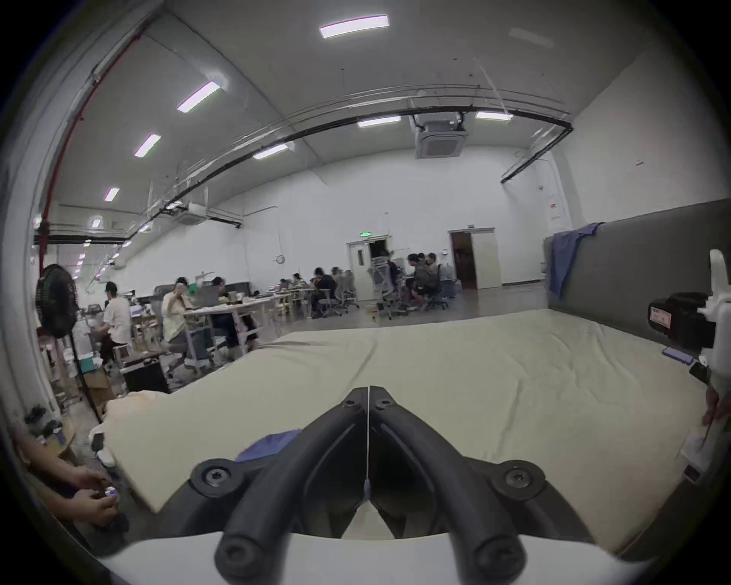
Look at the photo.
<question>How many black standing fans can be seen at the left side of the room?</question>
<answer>There is one black fan.</answer>
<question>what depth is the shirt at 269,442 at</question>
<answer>approximately 0.39 m</answer>
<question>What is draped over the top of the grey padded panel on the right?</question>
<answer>A blue cloth is draped over the grey padded panel.</answer>
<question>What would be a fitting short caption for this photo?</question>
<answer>Gripper over a cloth-covered bed in a workspace</answer>
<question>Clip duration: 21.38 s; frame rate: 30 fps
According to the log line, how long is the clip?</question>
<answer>21.38 s</answer>
